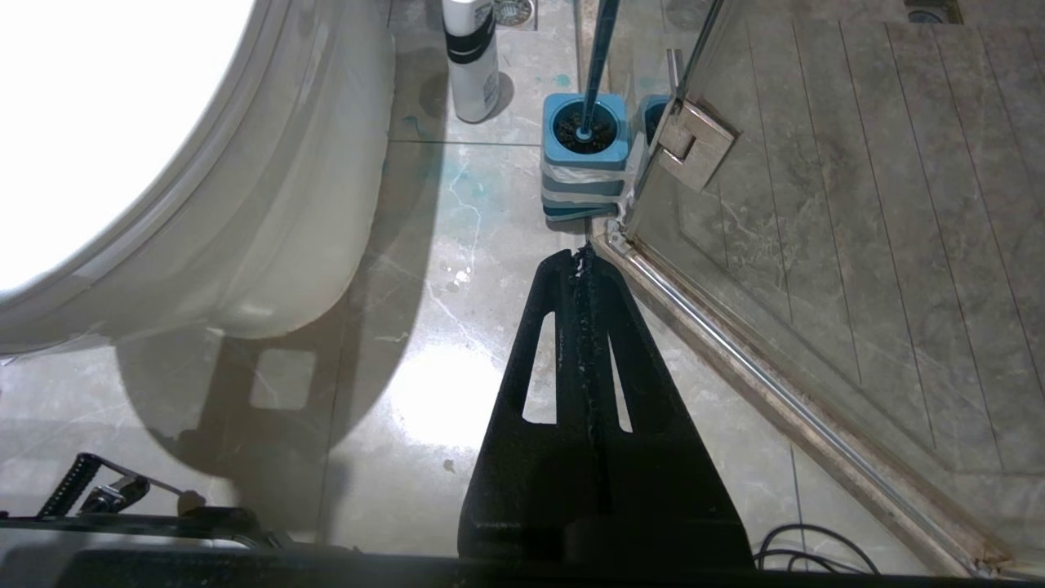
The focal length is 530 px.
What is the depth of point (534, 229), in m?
0.764
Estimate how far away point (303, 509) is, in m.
0.632
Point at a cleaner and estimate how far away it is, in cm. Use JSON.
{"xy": [469, 25], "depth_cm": 64.6}
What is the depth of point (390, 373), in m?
0.690
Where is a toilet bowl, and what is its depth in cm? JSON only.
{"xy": [193, 111], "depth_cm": 24.6}
